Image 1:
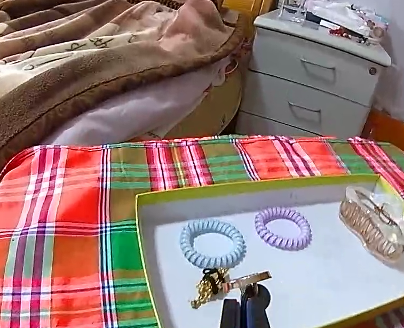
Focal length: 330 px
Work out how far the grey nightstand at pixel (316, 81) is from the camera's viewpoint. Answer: Approximately 90.4 cm.
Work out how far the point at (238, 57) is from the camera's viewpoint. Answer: Approximately 96.8 cm.
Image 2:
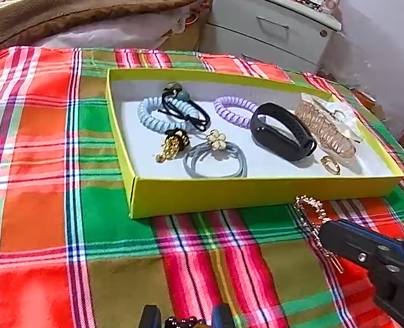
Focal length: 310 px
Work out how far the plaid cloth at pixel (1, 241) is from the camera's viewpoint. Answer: Approximately 14.6 cm.
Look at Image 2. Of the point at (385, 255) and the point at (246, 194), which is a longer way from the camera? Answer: The point at (246, 194).
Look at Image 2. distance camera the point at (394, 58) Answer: Approximately 117.8 cm.
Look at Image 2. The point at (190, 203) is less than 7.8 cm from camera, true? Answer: No.
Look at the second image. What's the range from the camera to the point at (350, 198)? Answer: Approximately 26.5 cm.
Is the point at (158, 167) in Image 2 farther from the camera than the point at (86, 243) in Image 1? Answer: No.
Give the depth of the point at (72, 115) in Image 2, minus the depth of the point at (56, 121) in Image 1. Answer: -21.8 cm.
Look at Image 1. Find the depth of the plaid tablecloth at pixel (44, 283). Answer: Approximately 22.8 cm.
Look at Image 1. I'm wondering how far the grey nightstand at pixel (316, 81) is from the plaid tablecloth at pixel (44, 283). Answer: Approximately 88.3 cm.
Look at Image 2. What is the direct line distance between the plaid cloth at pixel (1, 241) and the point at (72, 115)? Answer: Approximately 13.6 cm.
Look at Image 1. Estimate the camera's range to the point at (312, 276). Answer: Approximately 25.8 cm.
